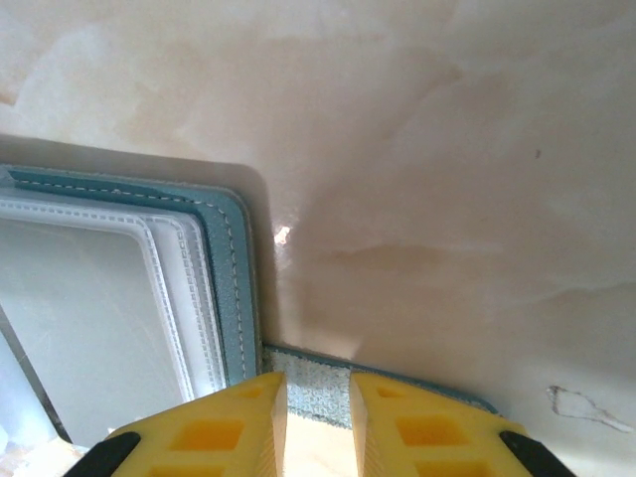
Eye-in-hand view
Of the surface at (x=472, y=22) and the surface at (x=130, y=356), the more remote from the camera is the surface at (x=130, y=356).
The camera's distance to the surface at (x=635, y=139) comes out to 0.054 m.
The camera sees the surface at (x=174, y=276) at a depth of 0.083 m.
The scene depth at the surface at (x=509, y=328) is 0.073 m.
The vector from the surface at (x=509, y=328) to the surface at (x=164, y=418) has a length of 0.065 m.
